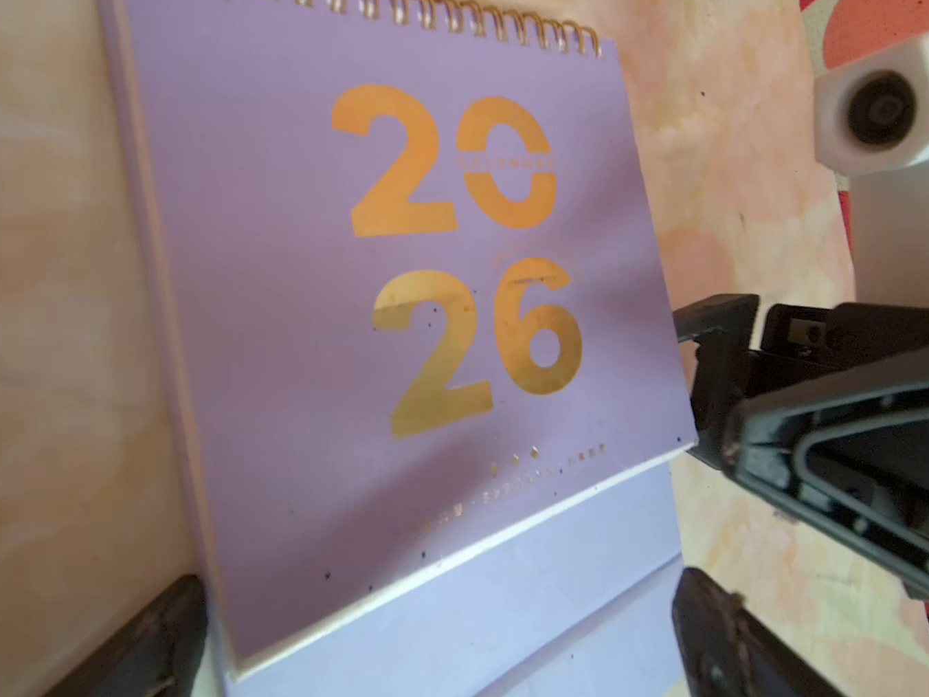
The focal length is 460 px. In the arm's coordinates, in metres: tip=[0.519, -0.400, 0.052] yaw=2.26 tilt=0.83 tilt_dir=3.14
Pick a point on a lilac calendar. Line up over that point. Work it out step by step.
Lilac calendar: at (425, 376)
Where the gripper would land: (400, 572)
Offset right in the image: about 0.005 m
Offset up in the image: about 0.042 m
Image right, in the arm's axes = (cos(yaw), sin(yaw)) = (cos(2.26), sin(2.26)) = (-0.636, 0.772)
Image up, in the arm's axes = (-sin(yaw), cos(yaw)) = (-0.772, -0.636)
Move = offset right * image right + offset up * image up = 0.005 * (-0.636, 0.772) + 0.042 * (-0.772, -0.636) = (-0.036, -0.023) m
Target = tip + move = (0.519, -0.400) + (-0.036, -0.023) = (0.483, -0.423) m
Length of the move = sqrt((-0.036)^2 + (-0.023)^2) = 0.043 m
Lined up already (within 0.02 m)? 0.043 >= 0.02, so no
